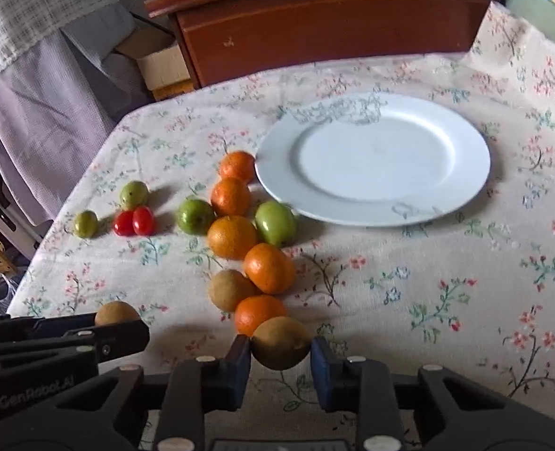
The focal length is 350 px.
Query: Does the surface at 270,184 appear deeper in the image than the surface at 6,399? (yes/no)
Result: Yes.
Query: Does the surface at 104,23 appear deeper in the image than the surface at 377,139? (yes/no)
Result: Yes.
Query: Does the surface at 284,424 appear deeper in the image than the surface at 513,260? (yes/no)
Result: No.
